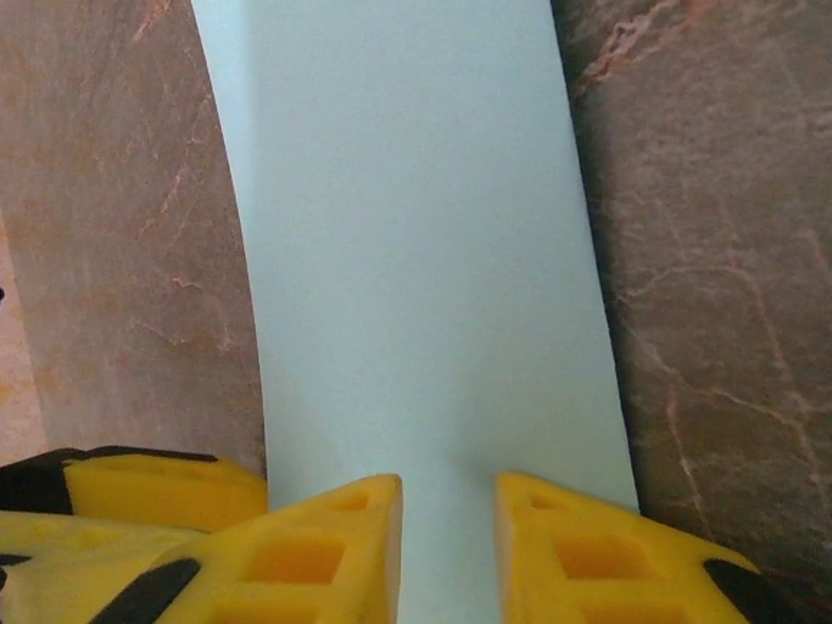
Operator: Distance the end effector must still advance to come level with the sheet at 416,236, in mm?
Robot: 24 mm along the approach axis.
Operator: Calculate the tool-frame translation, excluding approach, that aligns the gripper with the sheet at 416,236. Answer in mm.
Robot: You'd move 6 mm to the left and 37 mm up.
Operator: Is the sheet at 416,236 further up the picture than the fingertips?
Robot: Yes.
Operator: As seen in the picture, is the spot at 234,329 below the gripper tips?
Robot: No.
